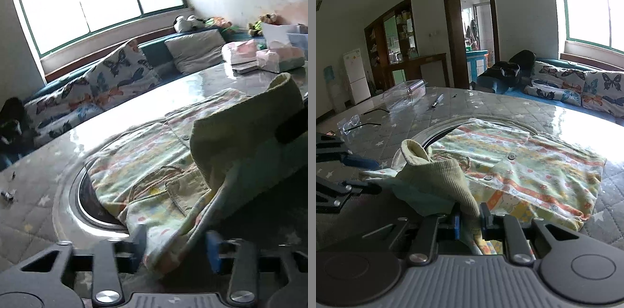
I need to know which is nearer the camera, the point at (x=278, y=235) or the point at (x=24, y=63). The closer one is the point at (x=278, y=235).
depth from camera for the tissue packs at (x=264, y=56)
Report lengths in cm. It's about 52.9 cm away.
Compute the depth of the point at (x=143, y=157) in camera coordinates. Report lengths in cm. About 36.5 cm from the camera.
